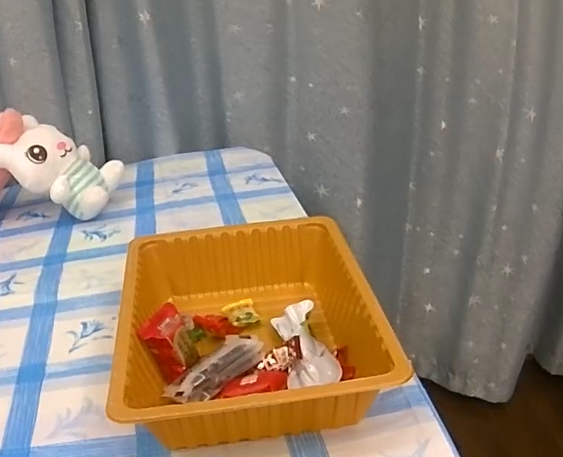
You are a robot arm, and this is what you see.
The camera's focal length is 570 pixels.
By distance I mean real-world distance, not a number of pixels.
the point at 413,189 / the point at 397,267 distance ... 20 cm
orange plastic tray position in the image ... 241,236
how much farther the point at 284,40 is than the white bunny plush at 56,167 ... 29 cm
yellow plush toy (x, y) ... Not visible
